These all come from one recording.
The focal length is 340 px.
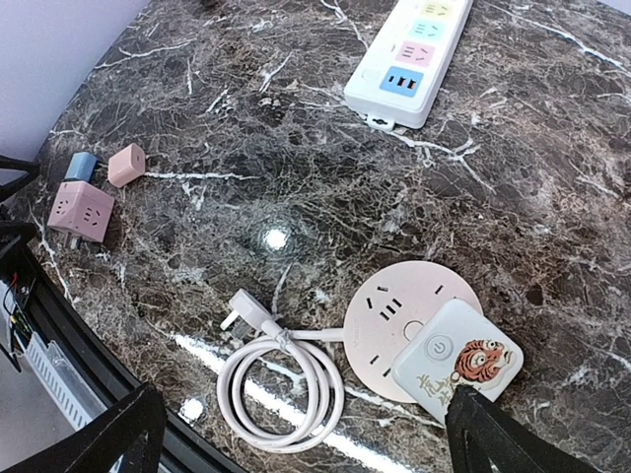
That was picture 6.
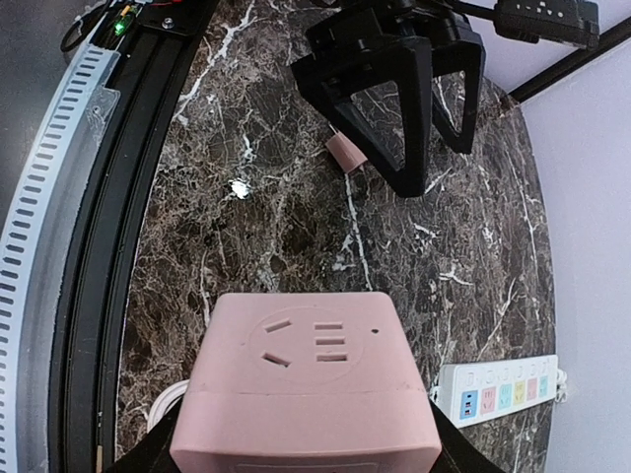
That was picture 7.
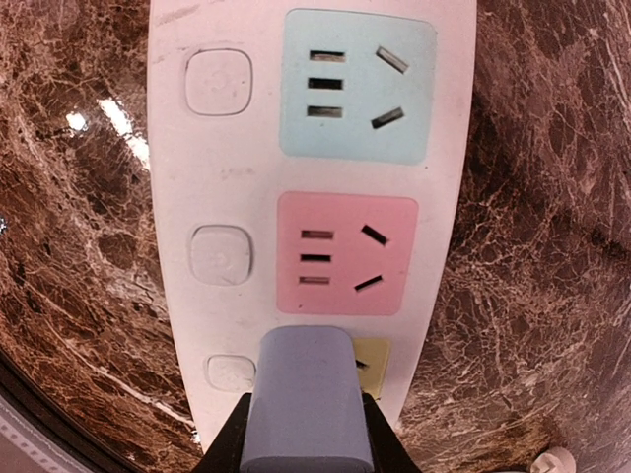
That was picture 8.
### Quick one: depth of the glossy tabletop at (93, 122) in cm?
10

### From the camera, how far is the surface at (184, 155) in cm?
7

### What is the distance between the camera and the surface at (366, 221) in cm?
8

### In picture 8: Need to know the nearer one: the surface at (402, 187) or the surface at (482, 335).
surface at (402, 187)

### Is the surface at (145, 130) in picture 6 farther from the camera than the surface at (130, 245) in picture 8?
yep

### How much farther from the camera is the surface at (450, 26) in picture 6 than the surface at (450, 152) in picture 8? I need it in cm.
21

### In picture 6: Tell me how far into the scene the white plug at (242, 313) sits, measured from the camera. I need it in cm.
25

